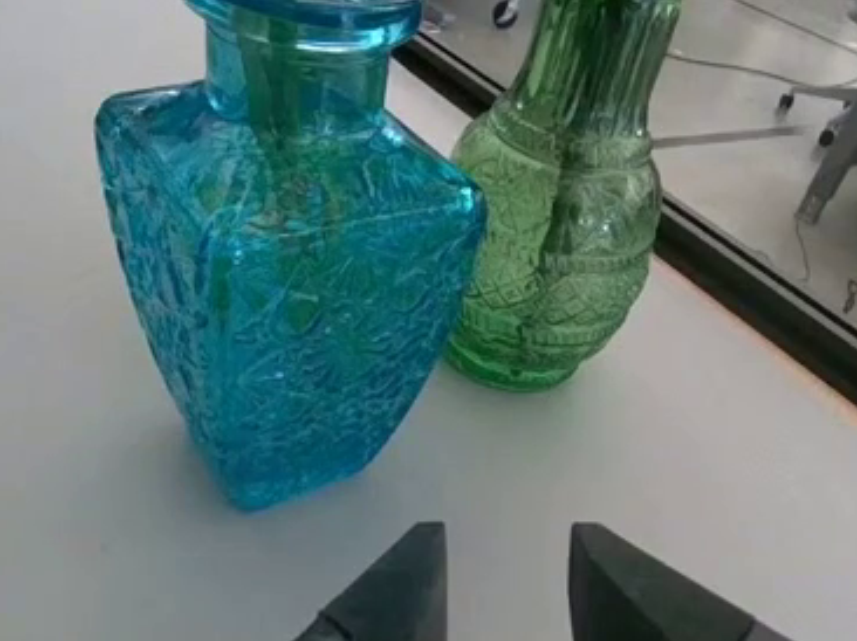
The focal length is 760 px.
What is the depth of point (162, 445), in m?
0.215
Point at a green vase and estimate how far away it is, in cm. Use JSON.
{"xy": [556, 150], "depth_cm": 20.8}
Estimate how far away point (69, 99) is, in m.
0.350
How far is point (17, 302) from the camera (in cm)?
24.5
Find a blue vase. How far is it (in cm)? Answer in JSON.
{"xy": [300, 221], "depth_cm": 13.9}
